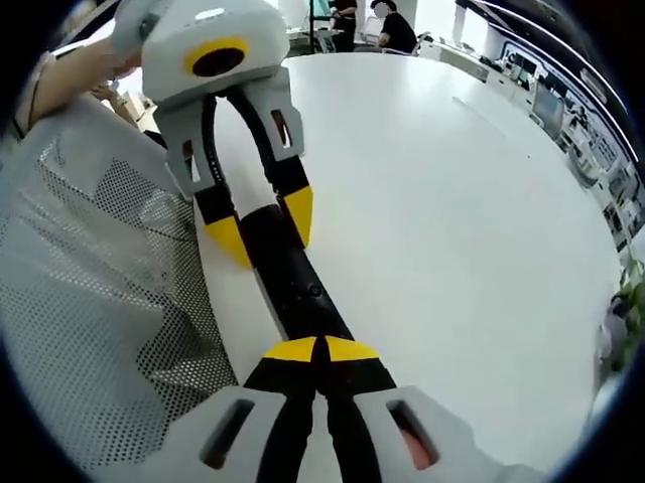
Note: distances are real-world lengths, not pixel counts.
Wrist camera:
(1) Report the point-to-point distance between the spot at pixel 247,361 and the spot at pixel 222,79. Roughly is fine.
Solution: Approximately 0.18m
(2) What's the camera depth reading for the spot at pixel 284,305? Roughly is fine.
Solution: Approximately 0.13m
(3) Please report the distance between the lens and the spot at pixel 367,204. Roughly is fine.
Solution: Approximately 0.19m
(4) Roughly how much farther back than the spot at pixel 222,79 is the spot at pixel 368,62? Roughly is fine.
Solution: Approximately 0.38m
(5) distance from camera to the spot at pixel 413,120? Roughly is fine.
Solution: Approximately 0.27m
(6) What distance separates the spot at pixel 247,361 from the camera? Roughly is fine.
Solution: Approximately 0.13m
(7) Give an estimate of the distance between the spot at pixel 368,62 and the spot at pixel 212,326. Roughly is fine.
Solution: Approximately 0.72m
